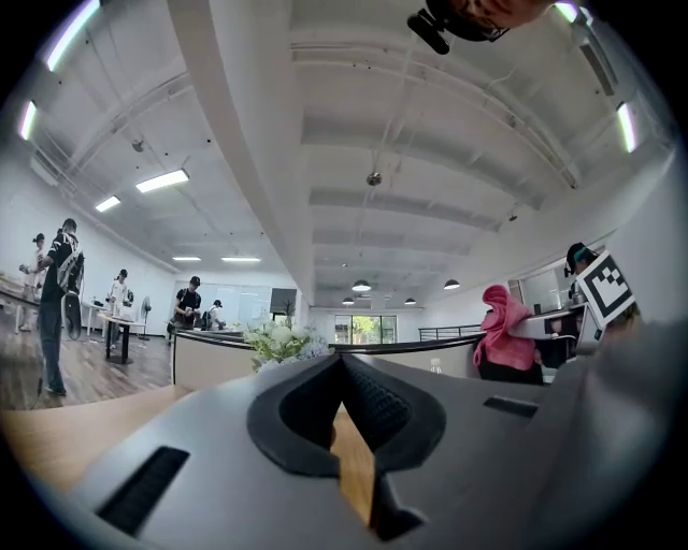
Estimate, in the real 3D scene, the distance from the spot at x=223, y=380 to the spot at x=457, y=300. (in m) 6.283 metres
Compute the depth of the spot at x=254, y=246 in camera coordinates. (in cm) 431.0 centimetres
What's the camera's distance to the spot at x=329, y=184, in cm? 282.4 centimetres
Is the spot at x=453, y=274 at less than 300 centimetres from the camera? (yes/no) No
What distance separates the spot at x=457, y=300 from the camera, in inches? 191.6 inches
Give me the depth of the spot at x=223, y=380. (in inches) 19.7 inches
